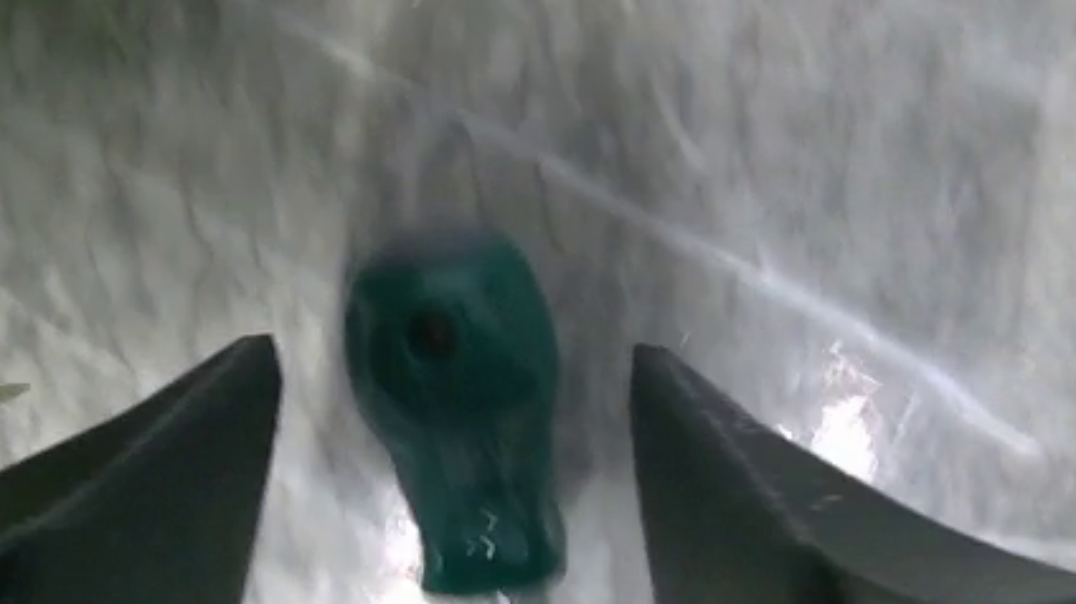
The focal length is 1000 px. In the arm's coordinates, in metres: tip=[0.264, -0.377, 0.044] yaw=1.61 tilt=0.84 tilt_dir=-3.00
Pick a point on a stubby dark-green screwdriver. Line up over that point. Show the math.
Stubby dark-green screwdriver: at (452, 381)
Spot straight below the gripper: (454, 365)
Error right in the picture ≈ 0.000 m
Error up in the picture ≈ -0.003 m
Picture right, in the arm's axes = (cos(yaw), sin(yaw)) = (cos(1.61), sin(1.61)) = (-0.039, 0.999)
Picture up, in the arm's axes = (-sin(yaw), cos(yaw)) = (-0.999, -0.039)
Move = error right × picture right + error up × picture up = 0.000 × (-0.039, 0.999) + (-0.003) × (-0.999, -0.039) = (0.003, 0.000) m
New position = tip + move = (0.264, -0.377) + (0.003, 0.000) = (0.267, -0.377) m
Length of the move = √(0.003² + 0.000²) = 0.003 m
Already lined up (within 0.02 m)? 0.003 < 0.02, so yes
